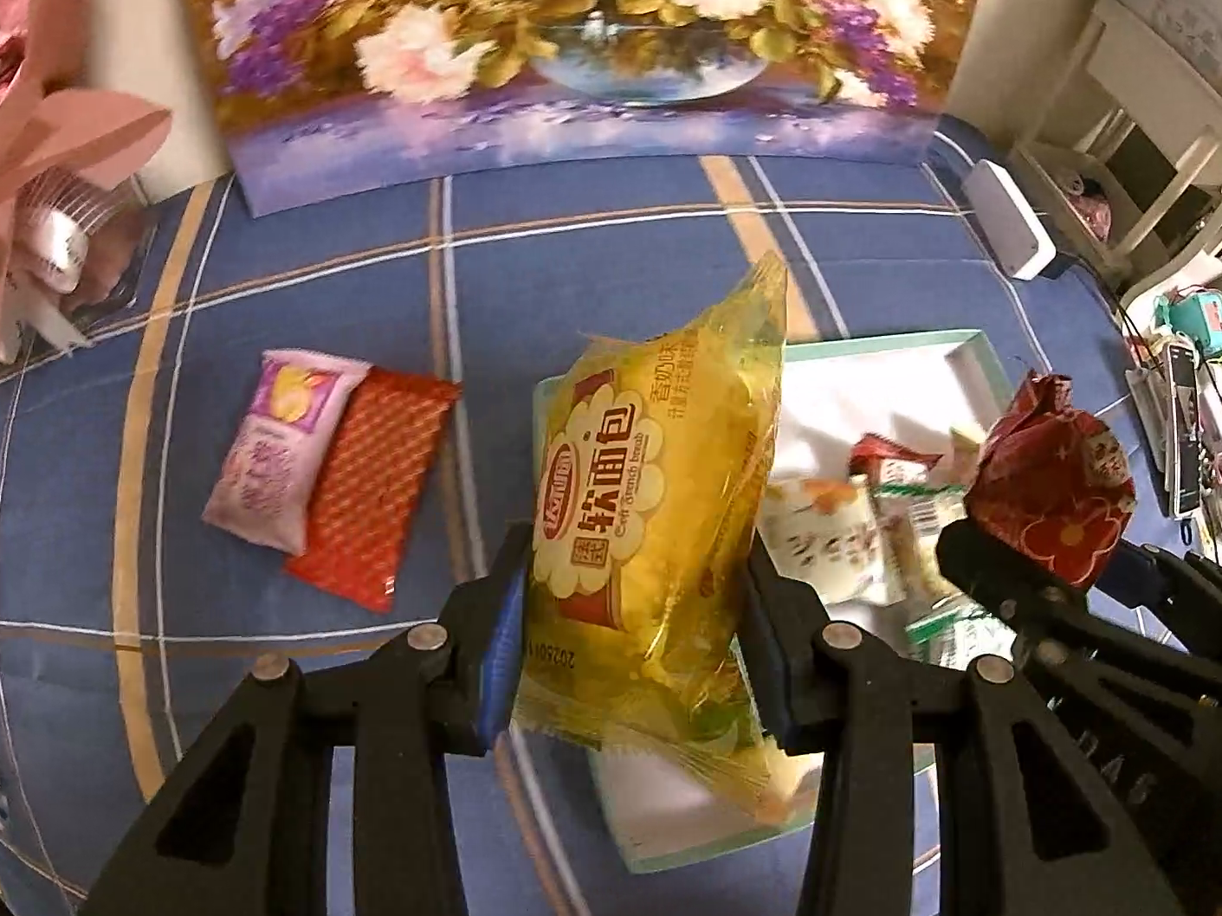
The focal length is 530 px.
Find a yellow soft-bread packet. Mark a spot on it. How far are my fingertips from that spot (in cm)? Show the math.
Where the fingertips would meet: pixel (626, 538), depth ≈ 13.1 cm
Yellow soft-bread packet: pixel (661, 433), depth ≈ 9.5 cm
Forward = object depth - fingertip depth = 9.5 - 13.1 = -3.6 cm
Right of the fingertips ≈ 0.6 cm
Down from the fingertips ≈ -2.9 cm
Distance = √(forward² + right² + down²) = √((-3.6)² + 0.6² + (-2.9)²) = 4.7 cm
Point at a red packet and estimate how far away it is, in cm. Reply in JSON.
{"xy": [386, 441], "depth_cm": 24.6}
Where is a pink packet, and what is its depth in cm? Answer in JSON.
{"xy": [261, 495], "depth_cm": 20.5}
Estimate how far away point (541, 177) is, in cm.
35.3
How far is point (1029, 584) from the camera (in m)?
0.098
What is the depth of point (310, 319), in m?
0.283
